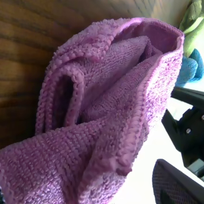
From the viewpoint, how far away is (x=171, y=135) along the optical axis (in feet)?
0.685

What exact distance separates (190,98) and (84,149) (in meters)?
0.162

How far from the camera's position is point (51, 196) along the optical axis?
0.197ft

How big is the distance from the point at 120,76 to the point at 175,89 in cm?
12.8

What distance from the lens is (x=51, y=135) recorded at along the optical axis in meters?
0.066

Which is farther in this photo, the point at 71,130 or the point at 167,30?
the point at 167,30

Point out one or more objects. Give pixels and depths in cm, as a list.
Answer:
- cloth [106, 102]: 8.3 cm

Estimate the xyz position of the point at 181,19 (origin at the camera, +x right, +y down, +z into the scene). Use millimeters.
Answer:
(165, -171, 390)

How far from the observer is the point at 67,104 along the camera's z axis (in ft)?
0.256

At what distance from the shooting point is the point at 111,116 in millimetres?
72

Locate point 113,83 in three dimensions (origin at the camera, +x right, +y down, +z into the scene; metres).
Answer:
(0.005, -0.009, 0.089)

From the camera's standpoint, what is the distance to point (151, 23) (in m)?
0.101

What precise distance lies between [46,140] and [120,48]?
54mm

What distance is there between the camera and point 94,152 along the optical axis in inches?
2.47

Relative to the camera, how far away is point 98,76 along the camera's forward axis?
8.0 cm

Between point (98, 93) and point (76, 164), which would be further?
point (98, 93)

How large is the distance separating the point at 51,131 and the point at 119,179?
3.0cm

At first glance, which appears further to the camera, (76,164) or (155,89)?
(155,89)
